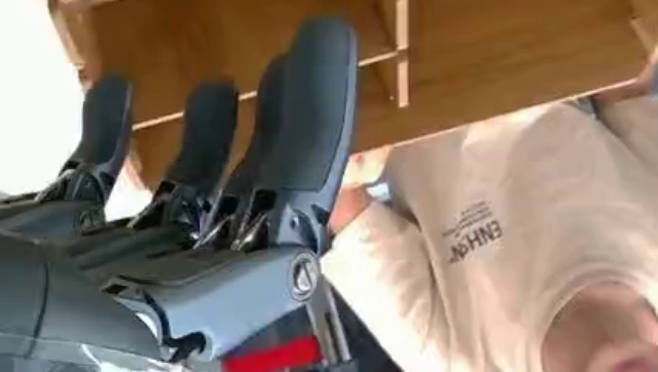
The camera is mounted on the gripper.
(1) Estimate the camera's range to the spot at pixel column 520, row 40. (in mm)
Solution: 268
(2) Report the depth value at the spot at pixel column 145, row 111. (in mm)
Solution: 226
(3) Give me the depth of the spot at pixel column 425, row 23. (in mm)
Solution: 269
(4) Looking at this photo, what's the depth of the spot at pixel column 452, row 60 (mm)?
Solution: 264
